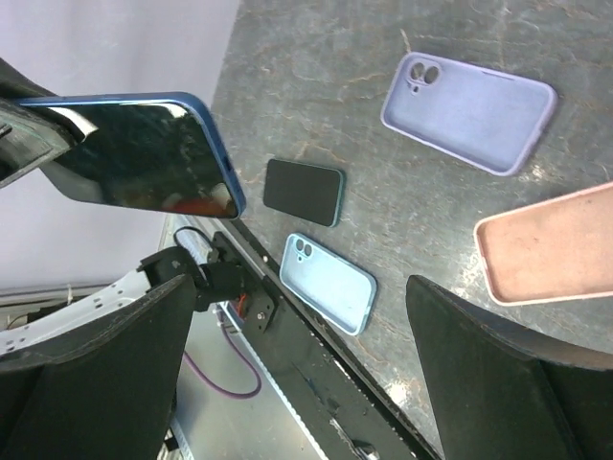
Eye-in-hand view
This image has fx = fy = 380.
the depth at the light blue case at pixel <329, 283>, in centimeters? Roughly is fine. Say it as you would aloud. forty-seven centimetres
Ignore everything else; how wide is the lavender case at pixel <482, 115>, in centimeters? Roughly is fine. Say it as you would aloud. eight centimetres
Hey, which is nearer the camera, the blue-edged phone at pixel <149, 152> or the lavender case at pixel <482, 115>? the blue-edged phone
How far would I have to move to get from the blue-edged phone at pixel <149, 152> to the lavender case at pixel <482, 115> in a straight line, in centimeters? Roughly is fine. Say it as you would aloud. twenty-eight centimetres
